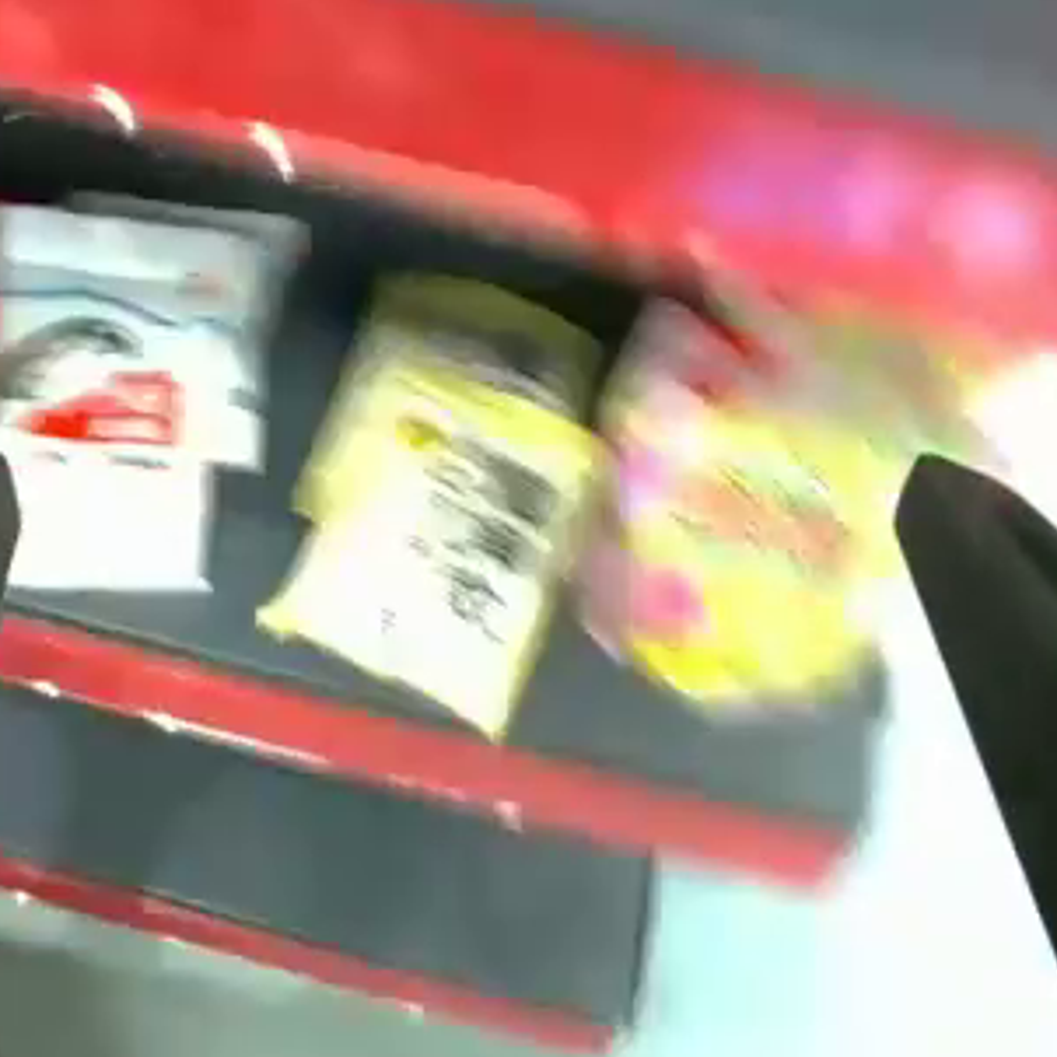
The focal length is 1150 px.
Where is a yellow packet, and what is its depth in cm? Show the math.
Location: (425, 575)
Opposite edges: (347, 490), (555, 591)
Span in the image = √((555 - 347)² + (591 - 490)²) = 231 px
True span ≈ 12.6 cm
Depth = focal length × true span / span in the image = 1150 × 12.6 / 231 = 62.7 cm
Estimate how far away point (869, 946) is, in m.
1.059
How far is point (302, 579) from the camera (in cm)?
61.4
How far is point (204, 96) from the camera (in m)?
0.253
